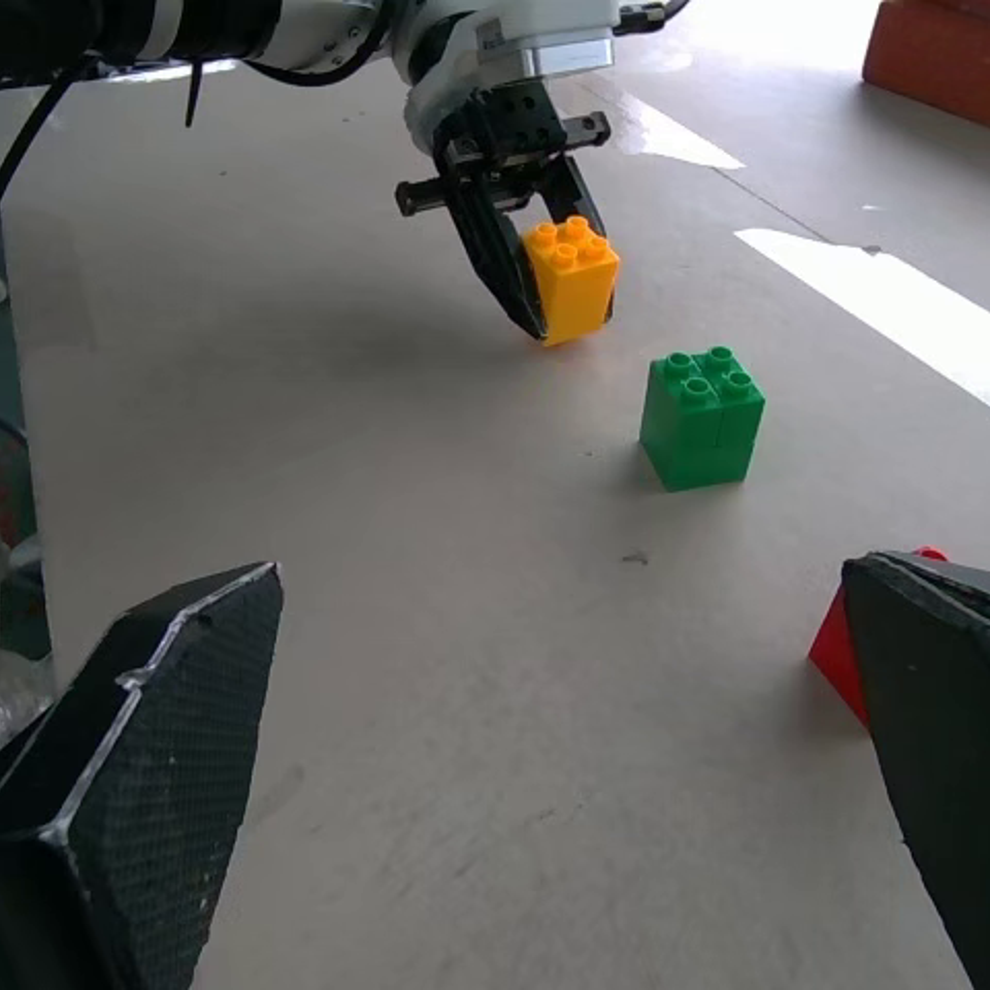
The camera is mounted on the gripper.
- How about the green cube, does it exceed 0.1 metres across? True or false?
- False.
